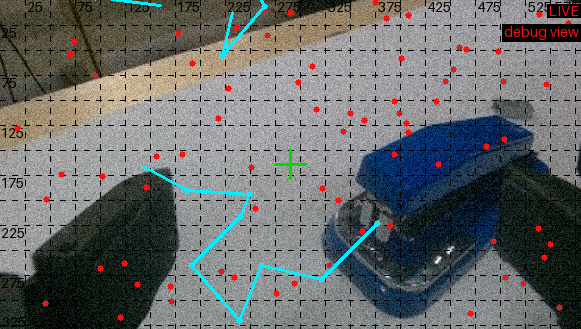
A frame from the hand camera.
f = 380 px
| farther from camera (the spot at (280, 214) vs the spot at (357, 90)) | spot at (357, 90) |
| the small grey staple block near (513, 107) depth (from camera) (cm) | 25.5 |
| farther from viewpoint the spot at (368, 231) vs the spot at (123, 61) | spot at (123, 61) |
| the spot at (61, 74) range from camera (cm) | 129.9 |
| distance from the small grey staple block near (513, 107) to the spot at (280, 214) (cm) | 18.3 |
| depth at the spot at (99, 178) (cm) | 21.7 |
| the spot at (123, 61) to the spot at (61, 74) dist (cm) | 20.7 |
